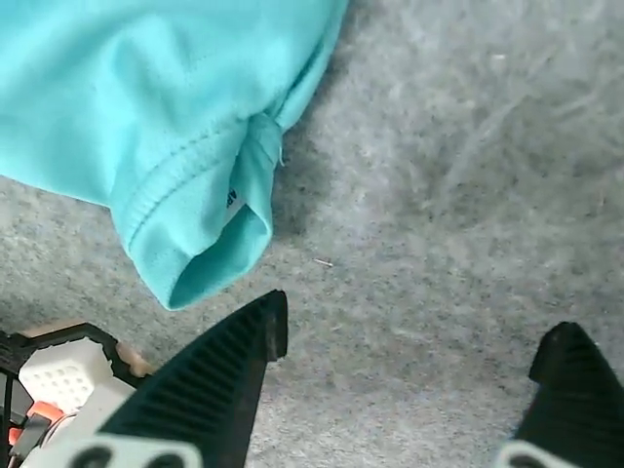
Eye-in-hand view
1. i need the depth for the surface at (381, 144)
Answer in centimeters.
13.3
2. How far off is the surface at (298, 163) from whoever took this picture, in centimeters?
14.3
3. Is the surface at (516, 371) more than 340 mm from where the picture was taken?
No
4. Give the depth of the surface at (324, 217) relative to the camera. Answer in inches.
6.1
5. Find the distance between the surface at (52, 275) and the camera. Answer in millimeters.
207
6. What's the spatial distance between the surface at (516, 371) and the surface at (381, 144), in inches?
4.6
